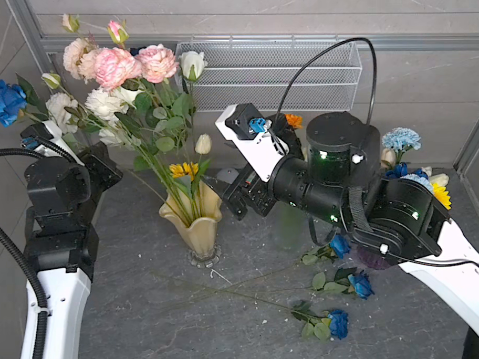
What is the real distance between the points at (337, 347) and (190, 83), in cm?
67.2
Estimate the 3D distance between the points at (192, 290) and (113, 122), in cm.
45.1
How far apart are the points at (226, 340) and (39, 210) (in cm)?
53.7
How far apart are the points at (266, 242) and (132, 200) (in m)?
0.432
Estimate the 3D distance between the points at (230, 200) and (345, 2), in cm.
65.3
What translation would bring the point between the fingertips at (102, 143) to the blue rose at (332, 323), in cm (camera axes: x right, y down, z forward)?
45.4, 38.3, 16.1
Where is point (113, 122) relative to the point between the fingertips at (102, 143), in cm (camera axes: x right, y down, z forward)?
0.0, -4.9, 5.3
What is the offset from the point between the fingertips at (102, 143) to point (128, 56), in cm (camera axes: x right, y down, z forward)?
8.4, -12.1, -10.5
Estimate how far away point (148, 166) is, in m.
0.805
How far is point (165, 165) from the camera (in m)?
0.861
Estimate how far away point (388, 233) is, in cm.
38.1
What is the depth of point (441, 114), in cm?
111.9
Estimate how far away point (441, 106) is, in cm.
111.2
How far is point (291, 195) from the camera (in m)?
0.449
